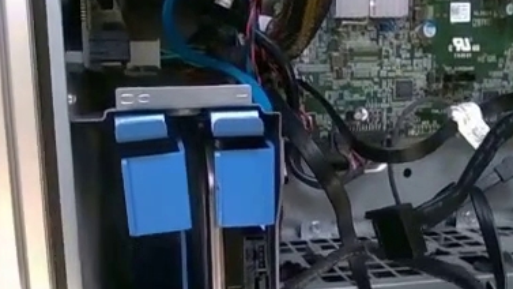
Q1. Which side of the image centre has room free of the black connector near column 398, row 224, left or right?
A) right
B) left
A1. B)

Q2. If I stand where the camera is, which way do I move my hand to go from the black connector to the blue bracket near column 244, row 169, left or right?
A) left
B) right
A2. A)

